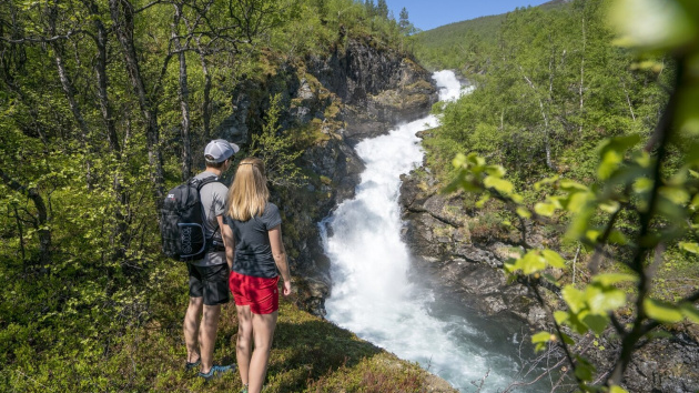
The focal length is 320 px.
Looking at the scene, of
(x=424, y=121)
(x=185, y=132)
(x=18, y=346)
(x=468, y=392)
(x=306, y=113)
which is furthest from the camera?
(x=424, y=121)

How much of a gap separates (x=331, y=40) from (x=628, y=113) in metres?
34.3

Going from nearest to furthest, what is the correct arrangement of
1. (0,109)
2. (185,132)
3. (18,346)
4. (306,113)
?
(18,346) → (0,109) → (185,132) → (306,113)

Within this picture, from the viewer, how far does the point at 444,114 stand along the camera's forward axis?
23746 mm

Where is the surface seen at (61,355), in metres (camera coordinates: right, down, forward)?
(-3.87, 2.14, 4.31)

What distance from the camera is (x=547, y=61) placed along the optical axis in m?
20.0

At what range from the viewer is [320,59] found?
37109mm

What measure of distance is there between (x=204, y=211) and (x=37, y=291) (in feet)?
11.4

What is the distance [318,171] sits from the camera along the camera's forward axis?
23.5 meters

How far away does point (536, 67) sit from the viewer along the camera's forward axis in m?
19.9

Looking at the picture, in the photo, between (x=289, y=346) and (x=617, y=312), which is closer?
(x=289, y=346)

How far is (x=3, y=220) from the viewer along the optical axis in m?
4.58

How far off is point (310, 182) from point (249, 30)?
15.7 meters

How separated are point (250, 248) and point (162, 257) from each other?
15.2 feet

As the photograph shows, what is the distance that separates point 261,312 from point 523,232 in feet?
9.51

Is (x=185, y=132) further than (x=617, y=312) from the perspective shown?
No

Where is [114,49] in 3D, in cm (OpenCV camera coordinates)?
(-545, -341, 745)

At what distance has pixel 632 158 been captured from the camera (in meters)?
0.99

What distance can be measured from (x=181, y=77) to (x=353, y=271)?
1584 centimetres

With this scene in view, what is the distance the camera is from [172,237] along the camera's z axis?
3.75 m

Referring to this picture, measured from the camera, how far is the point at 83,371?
405 centimetres

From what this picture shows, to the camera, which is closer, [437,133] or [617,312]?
[617,312]

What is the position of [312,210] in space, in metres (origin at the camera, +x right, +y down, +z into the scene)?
(-2.50, 0.92, 21.49)
